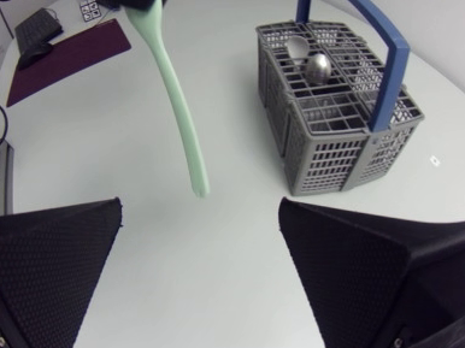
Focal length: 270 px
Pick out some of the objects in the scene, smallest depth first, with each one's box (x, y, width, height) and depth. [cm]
1. metal spoon: [305, 53, 26, 32], 26.0 cm
2. metal spoon: [286, 36, 24, 30], 30.0 cm
3. dark red mat: [6, 19, 125, 88], 64.8 cm
4. black computer mouse: [17, 43, 36, 27], 65.6 cm
5. black keyboard: [14, 8, 49, 47], 80.9 cm

